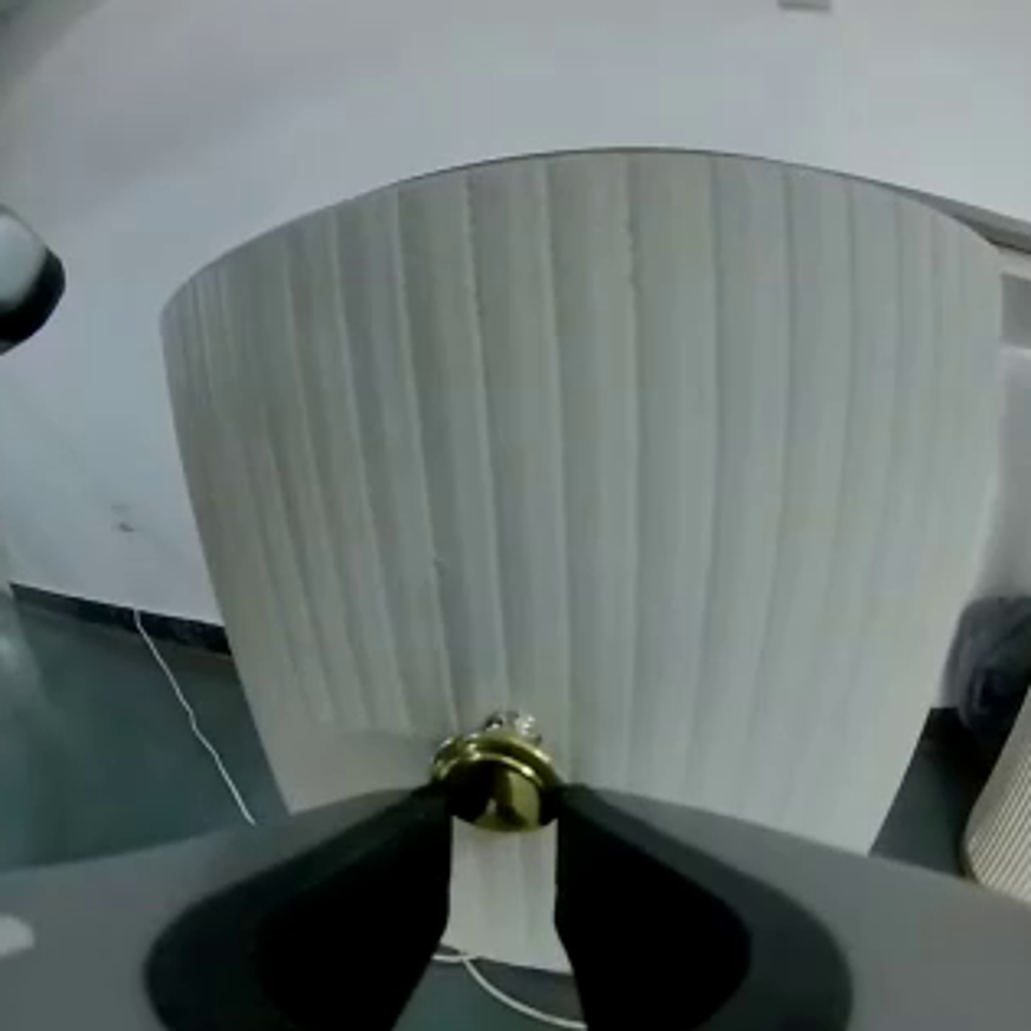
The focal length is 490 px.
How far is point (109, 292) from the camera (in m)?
1.014
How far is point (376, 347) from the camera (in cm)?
8.1
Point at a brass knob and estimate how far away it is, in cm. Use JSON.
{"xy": [497, 771], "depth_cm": 8.8}
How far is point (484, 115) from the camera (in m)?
0.674
